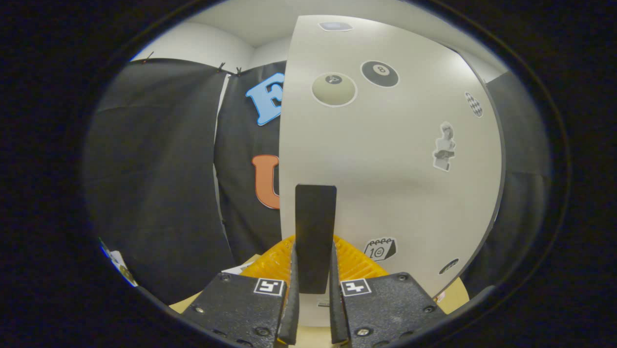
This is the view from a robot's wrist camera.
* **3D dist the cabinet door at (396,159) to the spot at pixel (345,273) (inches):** 5.2
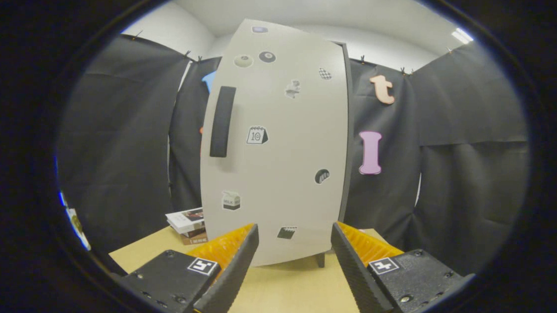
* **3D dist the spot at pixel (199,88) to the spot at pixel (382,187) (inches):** 60.1
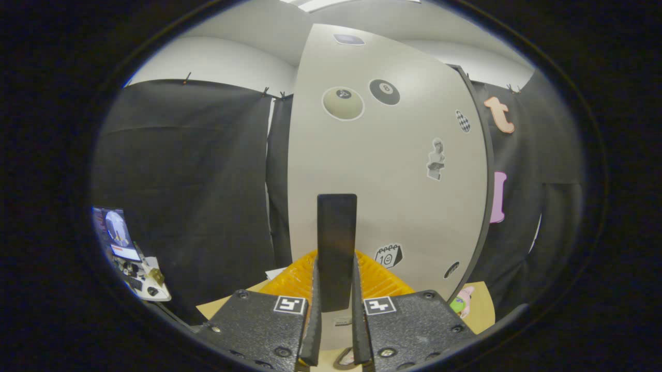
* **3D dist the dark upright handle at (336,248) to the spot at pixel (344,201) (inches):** 1.7
